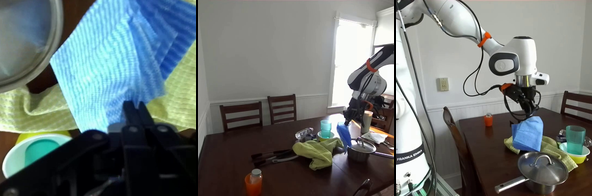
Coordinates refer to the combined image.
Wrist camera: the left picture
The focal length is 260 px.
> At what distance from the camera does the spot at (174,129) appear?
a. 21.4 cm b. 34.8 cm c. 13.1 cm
c.
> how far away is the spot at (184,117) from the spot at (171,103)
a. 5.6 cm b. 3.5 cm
b.
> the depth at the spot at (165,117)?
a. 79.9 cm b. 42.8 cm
b.
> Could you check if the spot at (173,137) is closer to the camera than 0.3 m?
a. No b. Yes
b.
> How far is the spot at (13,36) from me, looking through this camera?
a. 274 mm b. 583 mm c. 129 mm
a.
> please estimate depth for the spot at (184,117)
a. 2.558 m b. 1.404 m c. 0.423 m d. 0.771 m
c.
